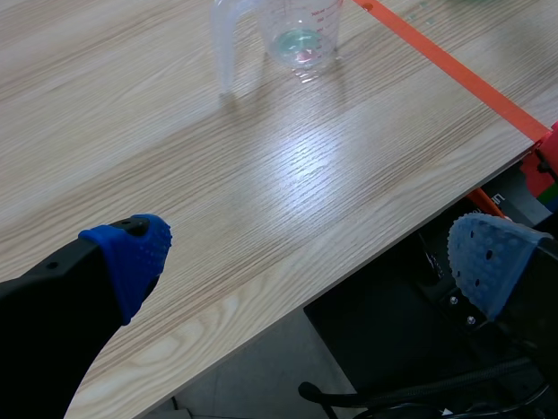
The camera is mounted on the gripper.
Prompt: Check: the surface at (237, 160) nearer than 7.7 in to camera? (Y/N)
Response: N

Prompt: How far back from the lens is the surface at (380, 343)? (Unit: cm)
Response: The surface at (380, 343) sits about 45.1 cm away.

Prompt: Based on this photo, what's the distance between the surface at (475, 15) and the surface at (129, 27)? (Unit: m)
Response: I get 0.386 m.

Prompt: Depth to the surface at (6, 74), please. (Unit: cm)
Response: I'd say 39.9 cm.

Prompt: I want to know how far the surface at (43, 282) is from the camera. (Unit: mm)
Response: Somewhere near 70 mm.

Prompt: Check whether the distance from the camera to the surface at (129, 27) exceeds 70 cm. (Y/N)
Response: N

